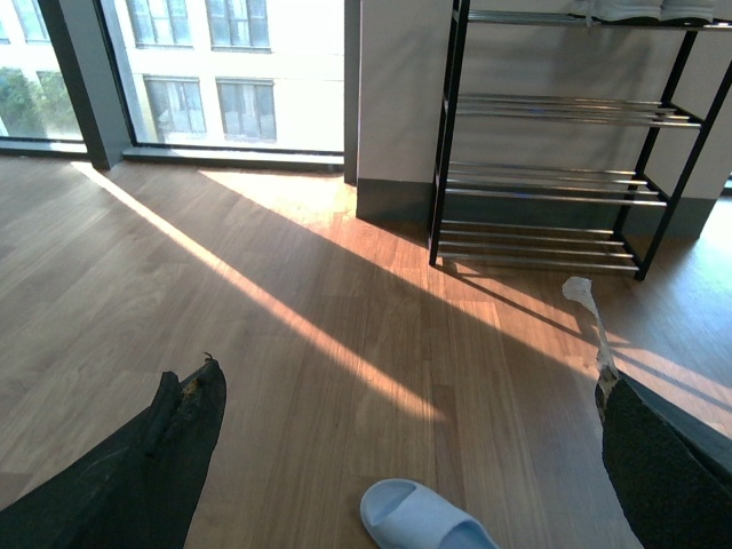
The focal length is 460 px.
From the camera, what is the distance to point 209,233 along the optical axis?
1.214m

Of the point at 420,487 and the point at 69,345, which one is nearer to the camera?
the point at 420,487

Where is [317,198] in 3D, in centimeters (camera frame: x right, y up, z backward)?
(-14.8, 25.5, -141.3)

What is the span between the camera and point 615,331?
0.893 meters

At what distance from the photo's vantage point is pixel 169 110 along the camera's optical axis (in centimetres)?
167.0

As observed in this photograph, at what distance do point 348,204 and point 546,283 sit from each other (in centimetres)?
62.9

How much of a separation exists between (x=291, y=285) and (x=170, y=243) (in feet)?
1.286

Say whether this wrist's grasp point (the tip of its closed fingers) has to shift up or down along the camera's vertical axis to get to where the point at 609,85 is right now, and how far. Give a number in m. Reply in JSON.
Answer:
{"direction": "up", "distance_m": 0.478}

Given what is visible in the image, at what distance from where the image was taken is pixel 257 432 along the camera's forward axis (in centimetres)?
69.0

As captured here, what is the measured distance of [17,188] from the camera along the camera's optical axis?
4.873 feet

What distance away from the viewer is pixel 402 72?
1.097m

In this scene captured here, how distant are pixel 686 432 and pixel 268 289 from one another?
954 millimetres

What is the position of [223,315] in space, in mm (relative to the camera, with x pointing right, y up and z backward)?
(-286, -69, -919)

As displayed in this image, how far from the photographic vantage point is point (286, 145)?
1684 millimetres

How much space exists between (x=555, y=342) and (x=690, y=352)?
248 millimetres

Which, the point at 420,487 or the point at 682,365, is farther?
the point at 682,365

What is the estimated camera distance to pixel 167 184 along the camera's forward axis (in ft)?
4.961

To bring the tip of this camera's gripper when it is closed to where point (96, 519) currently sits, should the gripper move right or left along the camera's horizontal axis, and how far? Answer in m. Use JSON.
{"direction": "left", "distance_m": 0.044}

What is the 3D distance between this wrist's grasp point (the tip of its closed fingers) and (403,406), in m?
0.655

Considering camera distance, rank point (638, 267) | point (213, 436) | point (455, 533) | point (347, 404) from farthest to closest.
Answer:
point (638, 267) > point (347, 404) > point (455, 533) > point (213, 436)

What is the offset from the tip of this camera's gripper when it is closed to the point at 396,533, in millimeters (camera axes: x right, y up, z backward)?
(27, -275, -430)

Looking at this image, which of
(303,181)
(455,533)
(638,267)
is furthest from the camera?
(303,181)

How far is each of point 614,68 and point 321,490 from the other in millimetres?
1079

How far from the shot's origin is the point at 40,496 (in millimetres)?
61

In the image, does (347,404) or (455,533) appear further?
(347,404)

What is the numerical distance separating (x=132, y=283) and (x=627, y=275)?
114.1 cm

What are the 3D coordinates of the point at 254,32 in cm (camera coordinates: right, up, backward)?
(-36.8, 82.4, -150.3)
